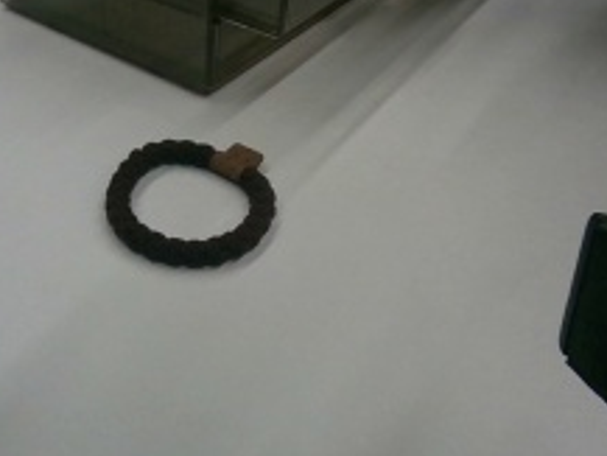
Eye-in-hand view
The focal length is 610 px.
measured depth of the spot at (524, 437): 166 mm
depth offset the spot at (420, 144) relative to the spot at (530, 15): -113 mm
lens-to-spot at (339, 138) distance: 258 mm
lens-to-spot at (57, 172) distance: 218 mm
